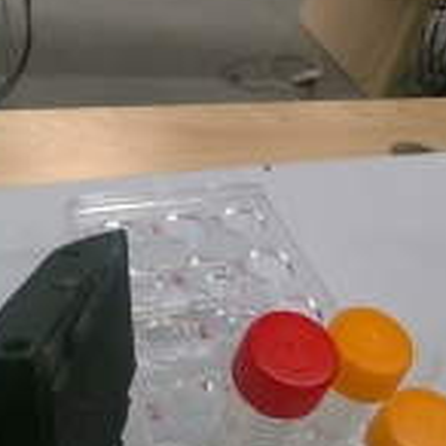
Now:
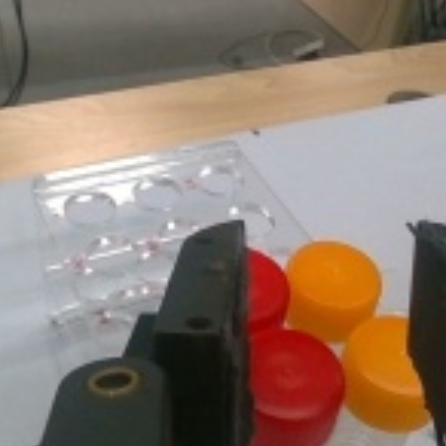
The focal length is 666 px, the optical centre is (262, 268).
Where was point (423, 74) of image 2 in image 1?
[426, 128]
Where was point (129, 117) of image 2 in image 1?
[144, 134]
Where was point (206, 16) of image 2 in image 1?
[210, 30]
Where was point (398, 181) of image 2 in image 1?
[397, 232]
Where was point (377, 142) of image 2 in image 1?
[380, 191]
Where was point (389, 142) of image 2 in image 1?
[391, 192]
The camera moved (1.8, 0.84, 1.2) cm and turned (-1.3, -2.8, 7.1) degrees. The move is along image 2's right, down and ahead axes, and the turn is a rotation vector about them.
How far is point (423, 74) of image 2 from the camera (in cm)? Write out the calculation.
In image 1: (426, 128)
Lens distortion: small
With the camera's turn undone = (426, 128) rotated by (1.3, 2.8, -7.1) degrees = (442, 89)
Disparity in x = 442 - 423 = 19 px
Pixels from centre = 442 - 262 = 180 px
Depth = (focal length * move right - pixels from centre * move ahead) / disparity = (666 * 1.8 - 180 * 1.2) / 19 = (1198.8 - 216) / 19 = 982.8 / 19 = 51.7 cm
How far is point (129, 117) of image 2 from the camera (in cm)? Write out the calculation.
In image 1: (144, 134)
Lens distortion: small
With the camera's turn undone = (144, 134) rotated by (1.3, 2.8, -7.1) degrees = (160, 133)
Disparity in x = 160 - 129 = 31 px
Pixels from centre = 160 - 262 = -102 px
Depth = (focal length * move right - pixels from centre * move ahead) / disparity = (666 * 1.8 - (-102) * 1.2) / 31 = (1198.8 - (-122.4)) / 31 = 1321.2 / 31 = 42.6 cm
